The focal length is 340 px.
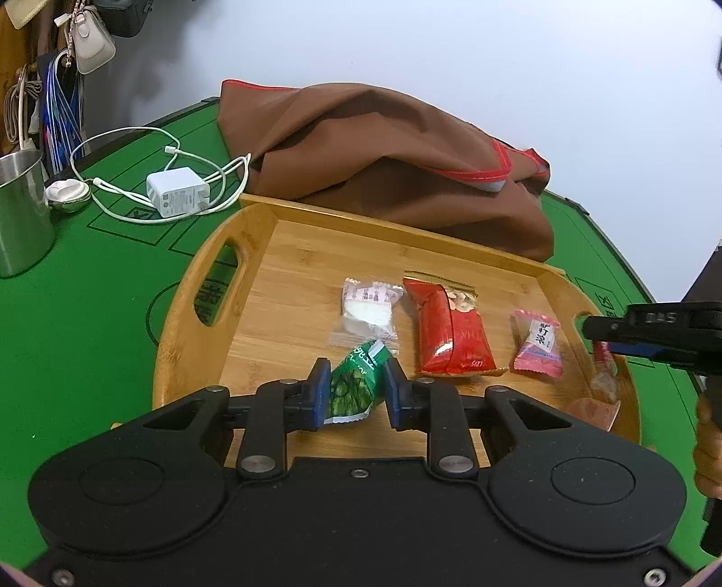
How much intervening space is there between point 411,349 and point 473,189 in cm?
18.9

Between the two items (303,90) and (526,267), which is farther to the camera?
(526,267)

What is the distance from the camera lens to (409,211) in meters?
0.335

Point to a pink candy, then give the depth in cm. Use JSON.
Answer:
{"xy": [539, 346], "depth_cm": 23.7}

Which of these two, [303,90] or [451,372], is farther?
[303,90]

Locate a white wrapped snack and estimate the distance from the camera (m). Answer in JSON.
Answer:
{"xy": [368, 309], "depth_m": 0.230}

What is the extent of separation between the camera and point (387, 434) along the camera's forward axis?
0.180 meters

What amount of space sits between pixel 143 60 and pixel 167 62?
90 mm

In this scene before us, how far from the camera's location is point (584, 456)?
53mm

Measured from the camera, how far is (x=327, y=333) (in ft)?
0.750

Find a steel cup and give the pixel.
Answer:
(20, 212)

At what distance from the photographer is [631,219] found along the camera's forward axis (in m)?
0.765

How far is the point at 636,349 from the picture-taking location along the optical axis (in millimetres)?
159

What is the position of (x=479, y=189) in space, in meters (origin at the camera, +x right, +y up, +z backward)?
(0.124, 0.099, -0.326)

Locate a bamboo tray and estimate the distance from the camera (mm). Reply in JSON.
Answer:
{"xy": [280, 271], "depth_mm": 264}

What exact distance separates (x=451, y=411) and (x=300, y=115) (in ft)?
1.035

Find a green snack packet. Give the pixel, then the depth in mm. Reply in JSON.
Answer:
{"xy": [357, 389], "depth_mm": 141}

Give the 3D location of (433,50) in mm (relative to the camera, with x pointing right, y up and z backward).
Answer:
(163, 516, -600)

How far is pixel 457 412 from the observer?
0.270 feet

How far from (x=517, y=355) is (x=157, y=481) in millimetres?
250

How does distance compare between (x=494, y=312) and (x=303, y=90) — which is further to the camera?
(x=303, y=90)

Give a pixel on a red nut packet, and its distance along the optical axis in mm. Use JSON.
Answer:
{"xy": [451, 332], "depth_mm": 212}

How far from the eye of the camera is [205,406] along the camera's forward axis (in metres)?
0.083
